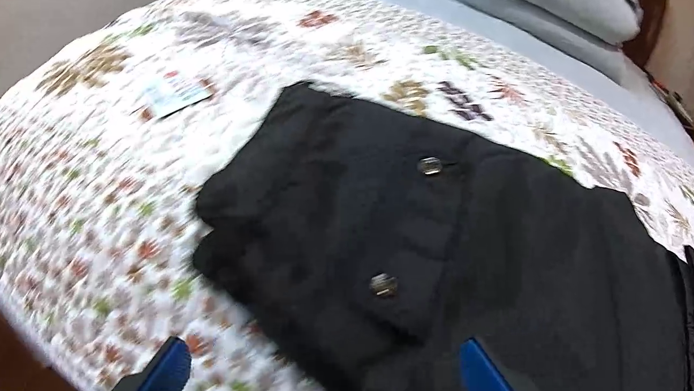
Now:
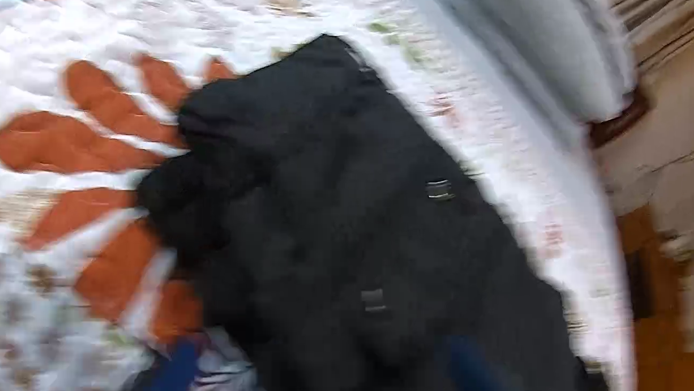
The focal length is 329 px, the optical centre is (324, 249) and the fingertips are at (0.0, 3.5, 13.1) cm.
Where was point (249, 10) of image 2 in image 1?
[347, 74]
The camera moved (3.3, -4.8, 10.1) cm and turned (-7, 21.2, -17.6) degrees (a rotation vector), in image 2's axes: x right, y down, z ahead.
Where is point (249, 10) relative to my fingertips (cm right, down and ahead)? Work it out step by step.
Match in image 1: (347, 74)
Lens distortion: too large to triangulate
Depth: about 21.0 cm
Right of the camera: about -6.1 cm
Down from the camera: about -19.3 cm
From the fingertips = (right, down, depth) - fingertips = (-6.1, -19.3, 21.0) - (0.0, 3.5, 13.1) = (-6.1, -22.8, 7.9) cm
Between the fingers? no
